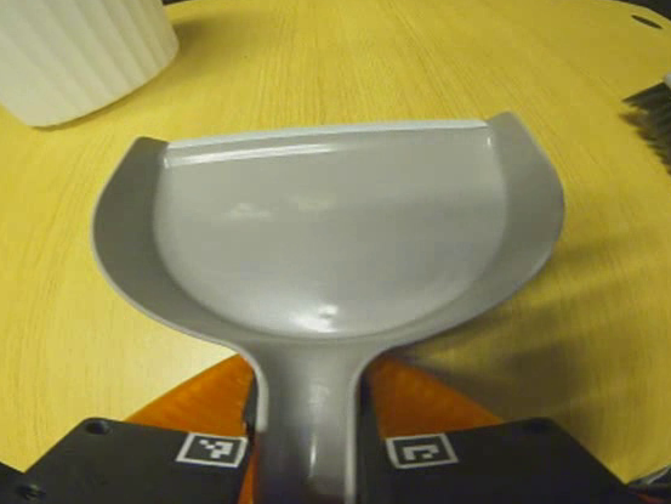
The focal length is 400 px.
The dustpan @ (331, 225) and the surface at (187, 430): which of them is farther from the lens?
dustpan @ (331, 225)
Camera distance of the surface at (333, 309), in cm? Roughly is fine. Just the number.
15
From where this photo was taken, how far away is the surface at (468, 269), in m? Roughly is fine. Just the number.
0.15
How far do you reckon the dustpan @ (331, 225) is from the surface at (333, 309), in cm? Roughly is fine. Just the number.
4
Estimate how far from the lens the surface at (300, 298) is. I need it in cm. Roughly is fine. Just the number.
15
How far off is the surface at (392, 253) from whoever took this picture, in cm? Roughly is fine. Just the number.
16
